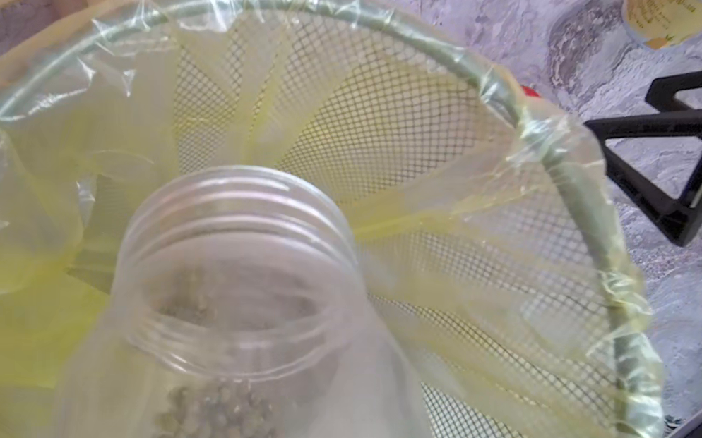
Question: What's the distance from my viewpoint to the spot at <498, 201>? Measure in inches. Format: JSON
Answer: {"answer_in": 7.6}

Question: How much distance separates the camera from the spot at <68, 87>? Measure in inches. Format: JSON
Answer: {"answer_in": 5.1}

Question: Determine whether the spot at <216, 125> or the spot at <19, 62> is closer to the camera. Format: JSON
Answer: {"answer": "spot at <19, 62>"}

Question: What's the z-distance of the spot at <527, 117> from the camera? Measure in inches. Format: JSON
Answer: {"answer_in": 6.9}

Question: Assess if the spot at <401, 134> is at a larger distance from the camera than the spot at <680, 369>. Format: JSON
Answer: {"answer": false}

